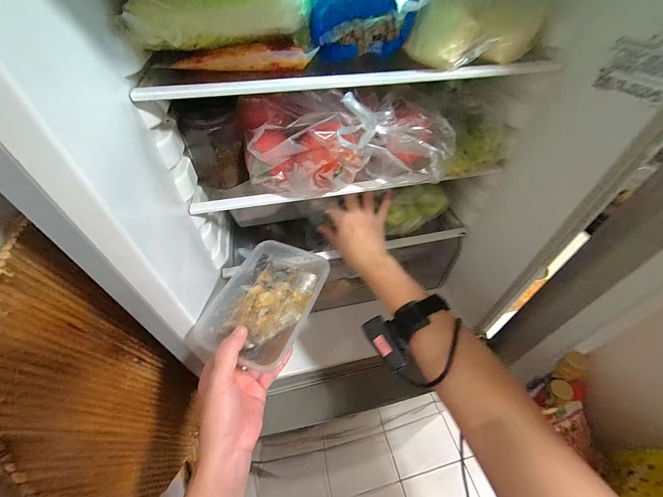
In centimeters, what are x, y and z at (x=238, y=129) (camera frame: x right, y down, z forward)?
(-11.3, -14.5, 34.1)

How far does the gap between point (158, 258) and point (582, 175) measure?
1.481 feet

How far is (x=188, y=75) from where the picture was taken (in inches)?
10.86

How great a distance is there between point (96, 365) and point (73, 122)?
1.006ft

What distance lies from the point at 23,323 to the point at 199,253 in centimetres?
16.9

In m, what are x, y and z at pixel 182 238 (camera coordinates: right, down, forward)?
(-0.168, -0.011, 0.313)

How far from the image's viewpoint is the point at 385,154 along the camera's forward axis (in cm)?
32.0

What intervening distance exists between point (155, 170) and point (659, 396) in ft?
1.946

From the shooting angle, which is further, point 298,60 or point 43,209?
point 298,60

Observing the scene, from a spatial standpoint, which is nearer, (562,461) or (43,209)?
(43,209)

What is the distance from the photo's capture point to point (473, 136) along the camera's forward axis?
0.368 m

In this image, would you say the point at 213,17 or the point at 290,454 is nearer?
the point at 213,17

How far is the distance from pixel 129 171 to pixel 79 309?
221 mm

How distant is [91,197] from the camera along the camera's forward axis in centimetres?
19.2

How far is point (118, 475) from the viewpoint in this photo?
337 millimetres

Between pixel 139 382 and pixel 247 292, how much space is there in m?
0.221

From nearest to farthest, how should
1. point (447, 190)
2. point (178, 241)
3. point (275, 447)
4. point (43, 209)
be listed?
point (43, 209)
point (178, 241)
point (447, 190)
point (275, 447)

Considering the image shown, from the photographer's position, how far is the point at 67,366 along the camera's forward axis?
1.010 ft

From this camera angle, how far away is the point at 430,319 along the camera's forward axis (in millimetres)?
345

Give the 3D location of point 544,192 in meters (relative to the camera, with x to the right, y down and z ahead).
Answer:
(0.274, -0.073, 0.359)

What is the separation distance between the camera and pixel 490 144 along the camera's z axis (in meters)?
0.360

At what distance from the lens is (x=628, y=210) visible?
0.968 ft

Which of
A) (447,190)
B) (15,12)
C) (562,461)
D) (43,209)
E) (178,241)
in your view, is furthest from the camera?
(447,190)
